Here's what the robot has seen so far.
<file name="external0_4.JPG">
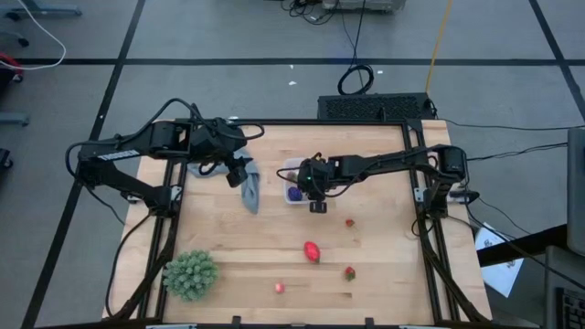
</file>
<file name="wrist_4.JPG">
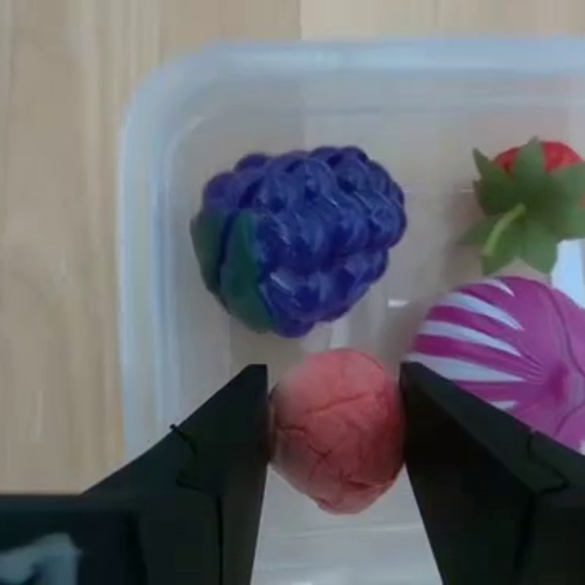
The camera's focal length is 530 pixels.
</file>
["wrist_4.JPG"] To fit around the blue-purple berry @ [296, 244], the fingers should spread 5.5 centimeters.
